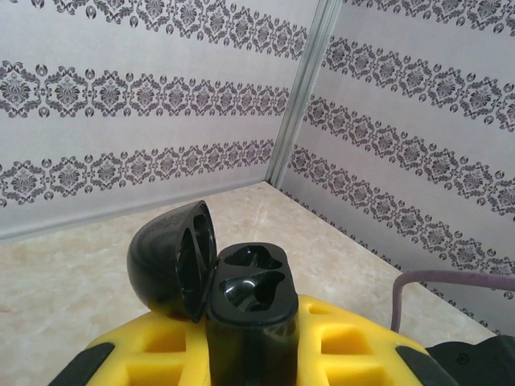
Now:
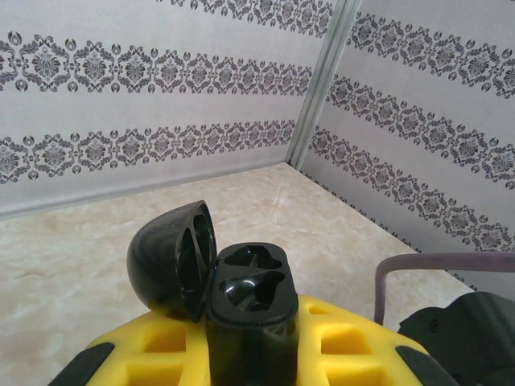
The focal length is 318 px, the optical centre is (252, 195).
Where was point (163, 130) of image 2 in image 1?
[140, 153]
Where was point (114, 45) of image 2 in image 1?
[88, 70]
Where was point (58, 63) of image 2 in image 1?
[28, 89]
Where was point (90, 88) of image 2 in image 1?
[63, 113]
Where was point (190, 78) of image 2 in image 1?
[167, 101]
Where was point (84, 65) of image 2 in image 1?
[56, 90]
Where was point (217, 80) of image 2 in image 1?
[195, 102]
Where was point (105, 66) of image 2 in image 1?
[78, 91]
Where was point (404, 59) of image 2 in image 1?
[377, 81]
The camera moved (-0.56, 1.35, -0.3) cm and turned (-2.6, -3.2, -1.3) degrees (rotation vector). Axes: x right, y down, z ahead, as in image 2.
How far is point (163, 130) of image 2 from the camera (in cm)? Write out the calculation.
In image 1: (140, 153)
Lens distortion: small
Corrected for the turn = (140, 153) rotated by (2.6, 3.2, 1.3) degrees = (160, 137)
Parallax in y = 137 - 130 = 7 px, too small to triangulate
Depth ≈ 57.7 cm
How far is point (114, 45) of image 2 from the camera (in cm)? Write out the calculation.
In image 1: (88, 70)
Lens distortion: small
Corrected for the turn = (88, 70) rotated by (2.6, 3.2, 1.3) degrees = (110, 53)
Parallax in y = 53 - 45 = 8 px, too small to triangulate
Depth ≈ 44.7 cm
